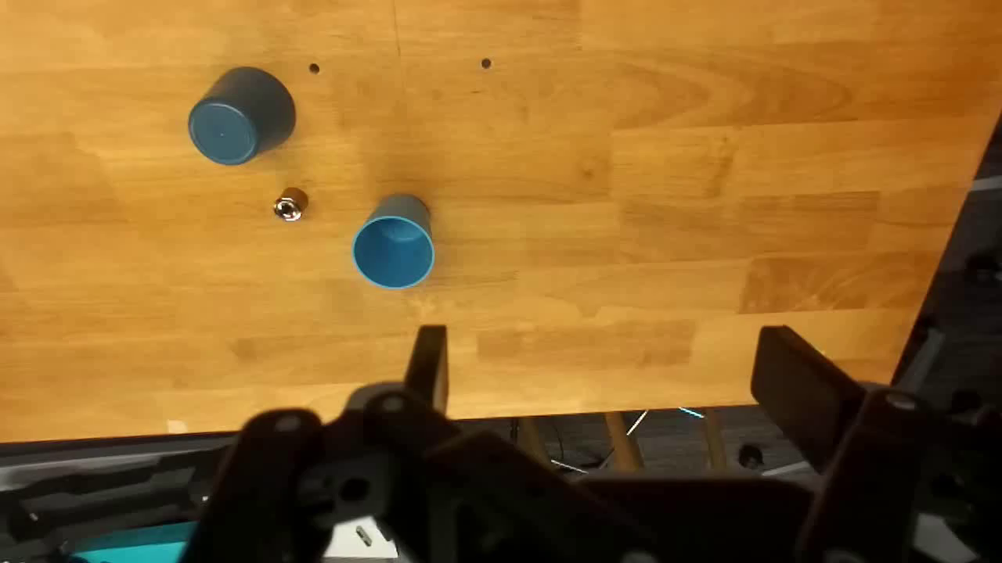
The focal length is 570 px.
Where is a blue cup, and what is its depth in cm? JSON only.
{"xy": [391, 247], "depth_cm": 60.4}
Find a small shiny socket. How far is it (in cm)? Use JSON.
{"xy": [290, 204], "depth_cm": 56.8}
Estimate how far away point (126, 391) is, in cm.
71.3
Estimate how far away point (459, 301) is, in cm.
66.9
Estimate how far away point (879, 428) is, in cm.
10.4
